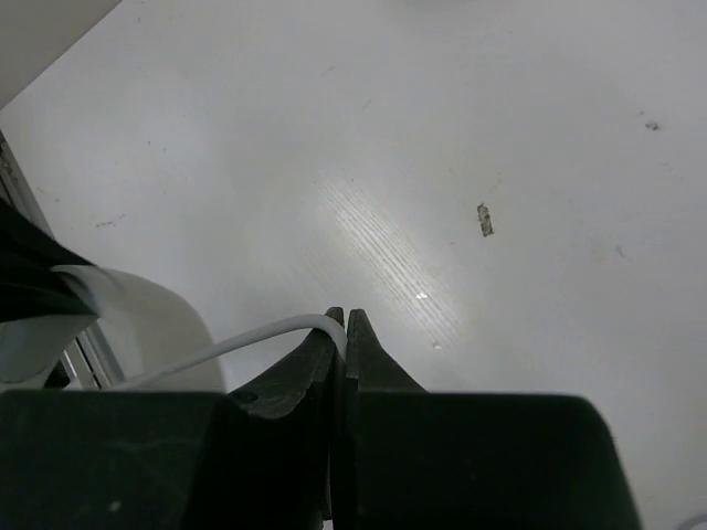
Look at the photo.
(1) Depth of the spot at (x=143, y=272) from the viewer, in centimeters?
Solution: 47.8
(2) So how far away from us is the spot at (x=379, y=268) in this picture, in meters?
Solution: 0.414
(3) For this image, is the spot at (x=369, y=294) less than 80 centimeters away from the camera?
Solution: yep
